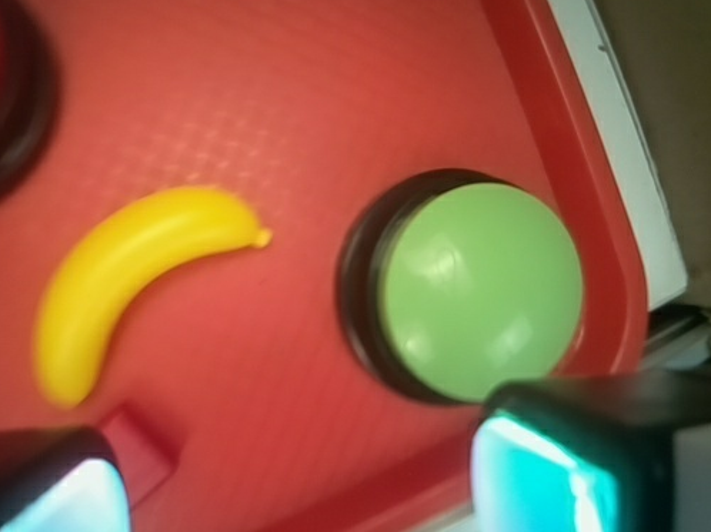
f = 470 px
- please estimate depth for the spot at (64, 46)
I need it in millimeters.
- Roughly 149 mm from the viewpoint.
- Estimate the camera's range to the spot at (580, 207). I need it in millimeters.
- Close to 193 mm.
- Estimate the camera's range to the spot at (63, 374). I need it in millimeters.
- It's about 135 mm away.
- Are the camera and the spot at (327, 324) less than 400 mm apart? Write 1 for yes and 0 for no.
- 1
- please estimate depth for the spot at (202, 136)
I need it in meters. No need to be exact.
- The depth is 0.16 m.
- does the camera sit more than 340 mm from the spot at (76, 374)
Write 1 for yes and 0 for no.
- 0
